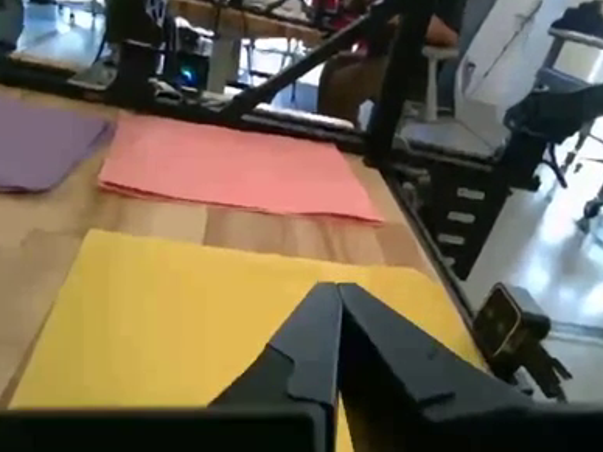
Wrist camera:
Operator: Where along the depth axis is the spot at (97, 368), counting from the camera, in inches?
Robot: 11.7 inches.
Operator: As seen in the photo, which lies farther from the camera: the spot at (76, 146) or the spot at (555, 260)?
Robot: The spot at (555, 260).
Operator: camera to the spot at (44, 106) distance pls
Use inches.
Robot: 25.2 inches.
